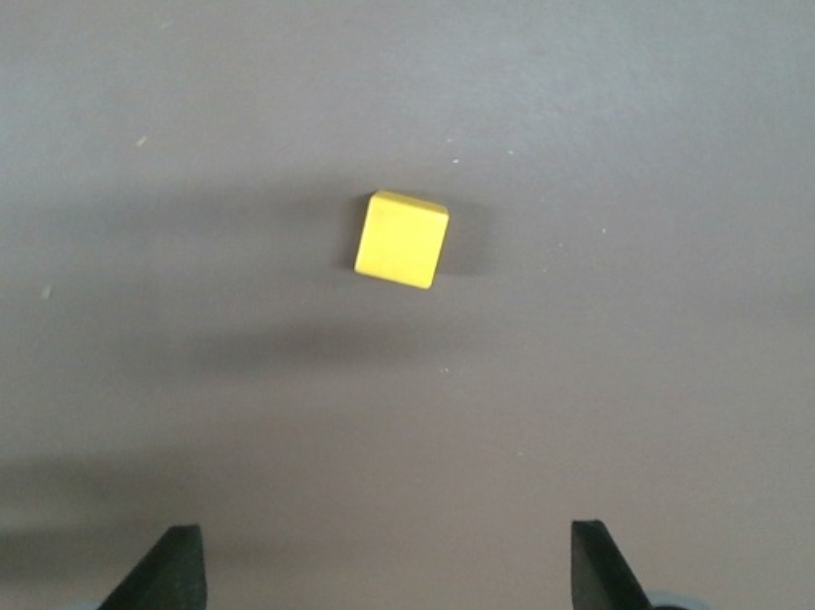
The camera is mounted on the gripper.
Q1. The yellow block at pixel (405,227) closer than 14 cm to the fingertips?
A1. no

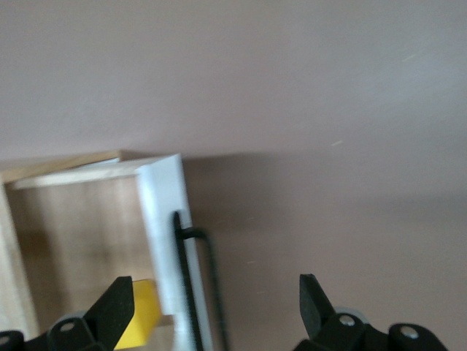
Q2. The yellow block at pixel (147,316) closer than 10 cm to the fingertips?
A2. no

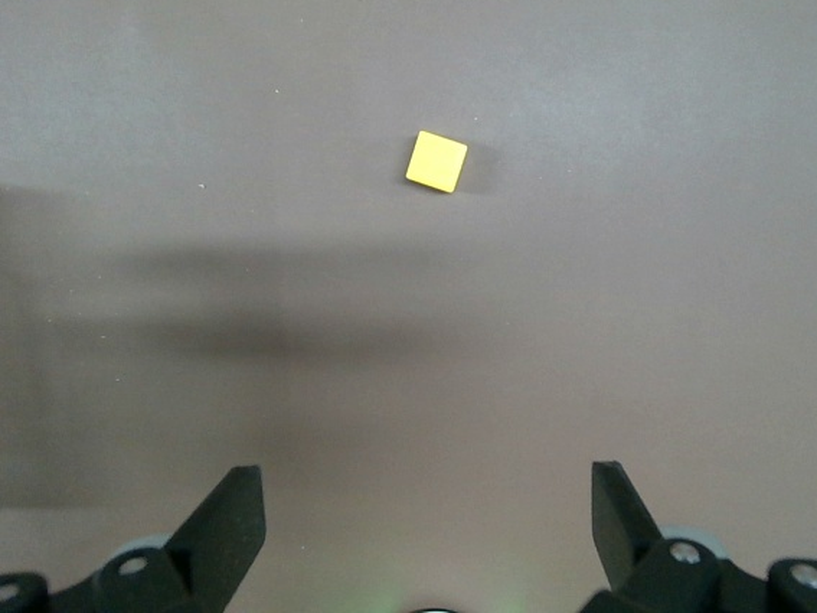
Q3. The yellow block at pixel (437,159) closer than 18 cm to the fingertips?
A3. no

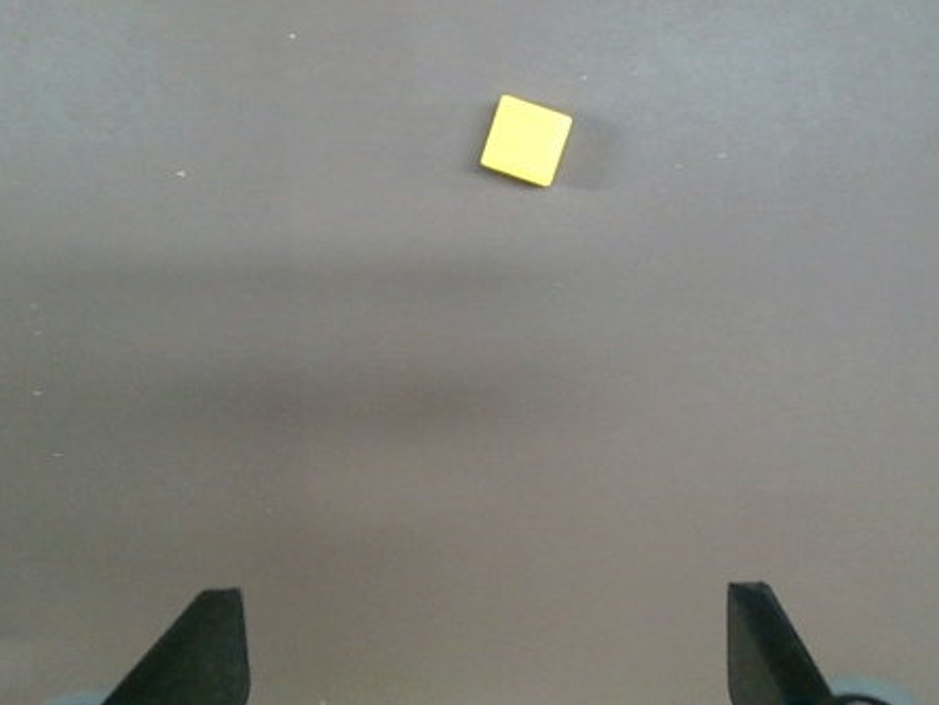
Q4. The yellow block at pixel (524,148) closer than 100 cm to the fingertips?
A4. yes

